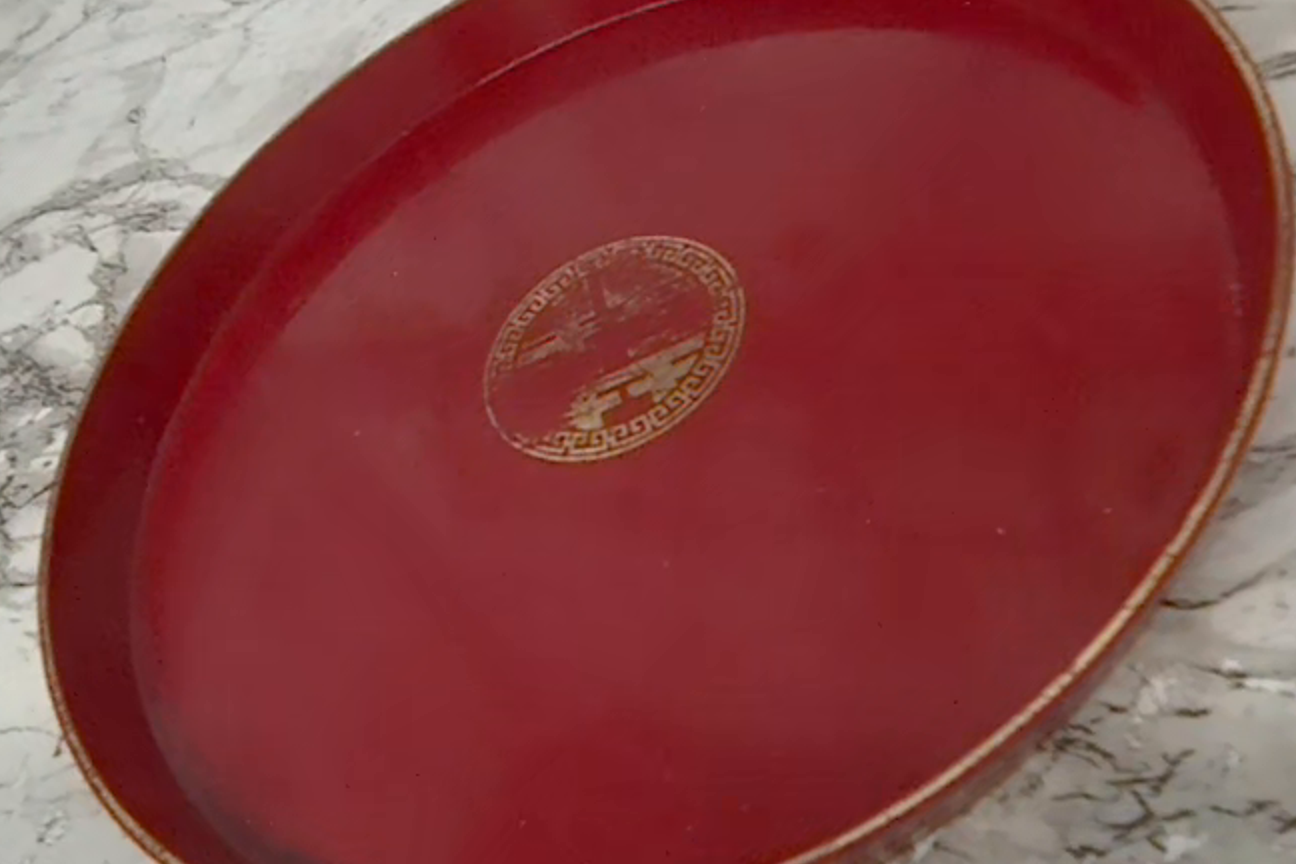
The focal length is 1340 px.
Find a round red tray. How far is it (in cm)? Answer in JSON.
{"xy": [667, 419], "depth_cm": 31.3}
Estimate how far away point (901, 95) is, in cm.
35.2
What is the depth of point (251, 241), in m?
0.418
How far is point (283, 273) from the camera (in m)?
0.418
